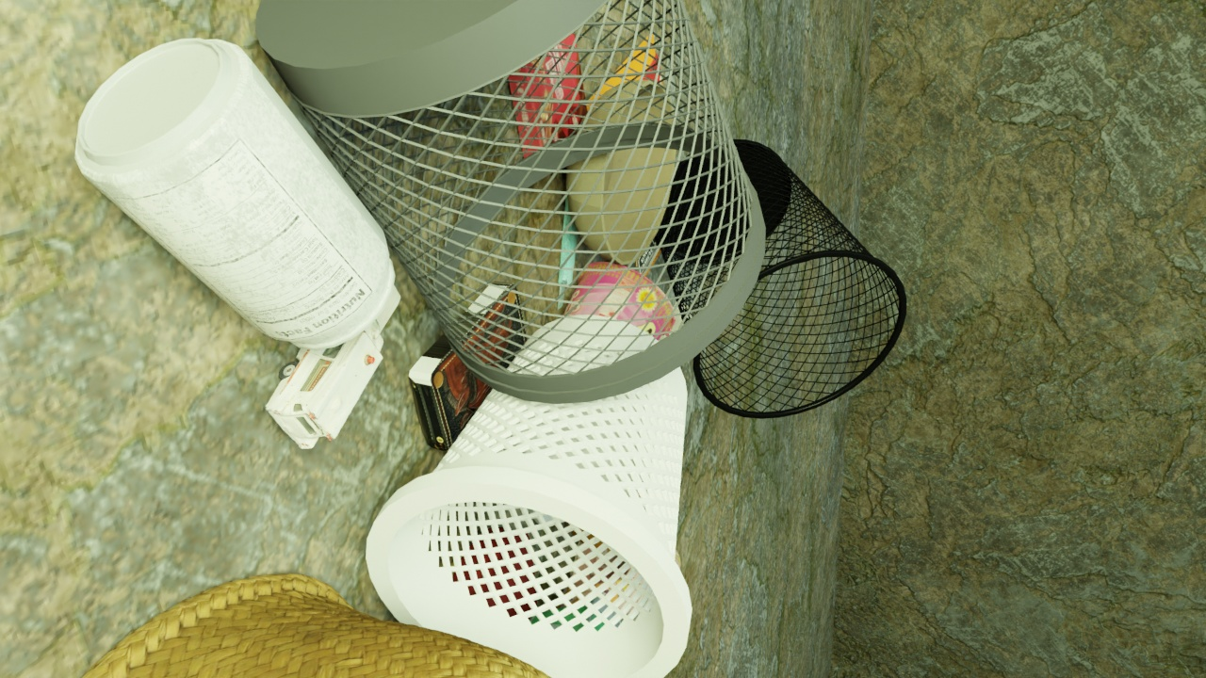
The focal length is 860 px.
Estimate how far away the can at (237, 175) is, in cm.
38.6
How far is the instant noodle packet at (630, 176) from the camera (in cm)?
85.6
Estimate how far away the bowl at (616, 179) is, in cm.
72.8
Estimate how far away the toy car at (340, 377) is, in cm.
48.3
